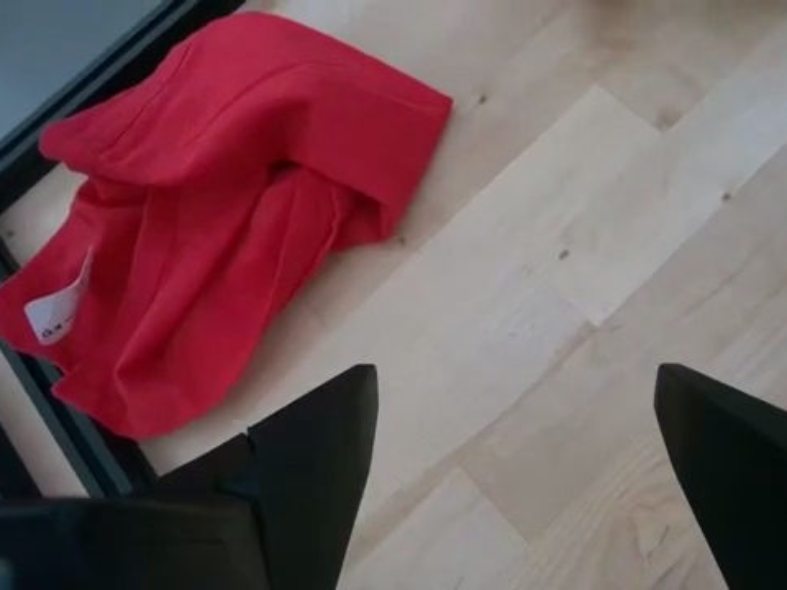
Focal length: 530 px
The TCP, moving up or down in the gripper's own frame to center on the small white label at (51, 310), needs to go 4 cm down.
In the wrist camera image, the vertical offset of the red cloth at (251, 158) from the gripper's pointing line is 3 cm up.
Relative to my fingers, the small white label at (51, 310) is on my left.
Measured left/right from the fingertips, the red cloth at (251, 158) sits 12 cm to the left.
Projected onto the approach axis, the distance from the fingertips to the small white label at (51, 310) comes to 14 cm.
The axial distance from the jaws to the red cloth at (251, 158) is 17 cm.
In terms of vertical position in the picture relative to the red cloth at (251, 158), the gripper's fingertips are further down.
